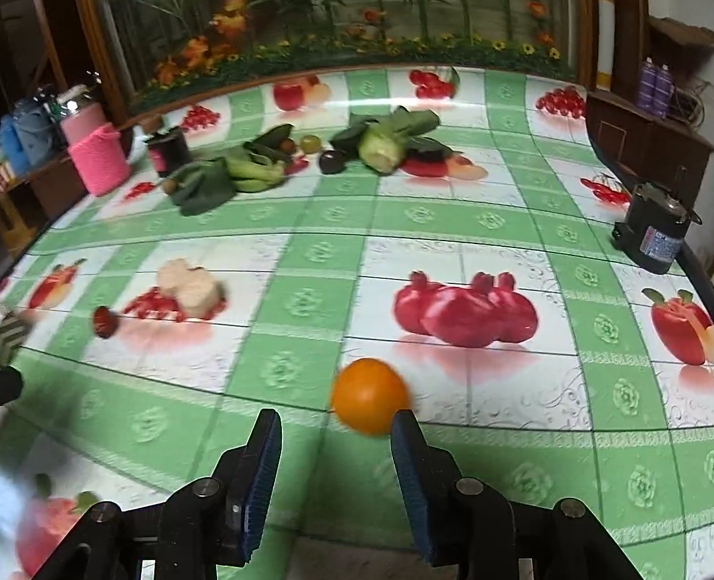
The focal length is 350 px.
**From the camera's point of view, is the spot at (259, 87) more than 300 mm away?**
yes

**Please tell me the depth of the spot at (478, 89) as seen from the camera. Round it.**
Depth: 42 cm.

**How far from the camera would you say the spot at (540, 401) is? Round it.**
It's 16 cm away.

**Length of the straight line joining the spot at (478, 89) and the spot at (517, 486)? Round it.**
Somewhere around 48 cm.

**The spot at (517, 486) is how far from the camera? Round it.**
13 cm.

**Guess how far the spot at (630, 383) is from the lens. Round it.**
15 cm.

